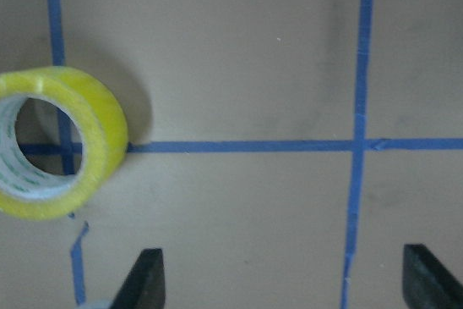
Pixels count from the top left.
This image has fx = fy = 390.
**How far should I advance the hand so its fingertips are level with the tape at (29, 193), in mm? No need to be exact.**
About 138 millimetres along the axis.

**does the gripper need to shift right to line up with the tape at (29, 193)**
No

